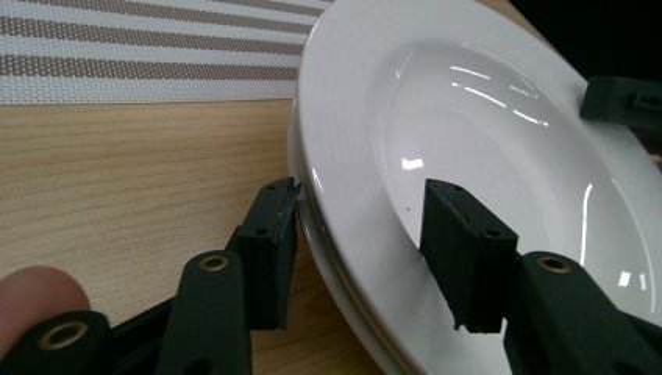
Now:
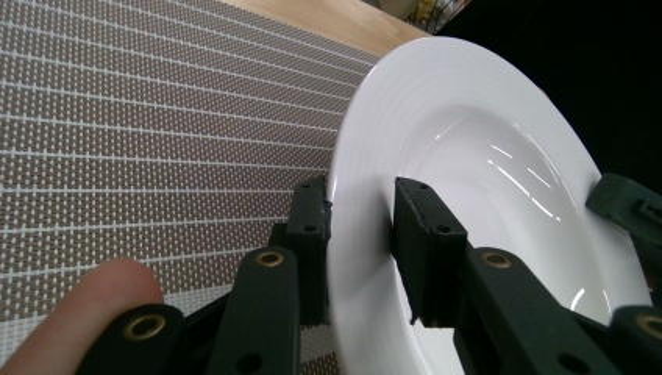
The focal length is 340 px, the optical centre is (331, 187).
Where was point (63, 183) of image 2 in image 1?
out of view
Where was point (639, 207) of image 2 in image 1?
moved
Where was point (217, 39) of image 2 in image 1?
out of view
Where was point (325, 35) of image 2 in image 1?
out of view
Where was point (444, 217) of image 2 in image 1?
on the gripper
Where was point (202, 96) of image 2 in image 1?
out of view
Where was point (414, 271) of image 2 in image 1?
on the gripper
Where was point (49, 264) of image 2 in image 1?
out of view
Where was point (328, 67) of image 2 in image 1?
out of view
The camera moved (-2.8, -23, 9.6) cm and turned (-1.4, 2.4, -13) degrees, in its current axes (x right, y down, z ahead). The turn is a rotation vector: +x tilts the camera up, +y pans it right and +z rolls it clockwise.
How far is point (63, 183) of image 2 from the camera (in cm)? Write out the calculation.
Match in image 1: out of view, so can't triangulate
Estimated depth ≈ 11.0 cm
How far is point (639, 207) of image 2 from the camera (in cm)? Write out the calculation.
Match in image 1: it moved, so can't triangulate
Estimated depth ≈ 18.3 cm
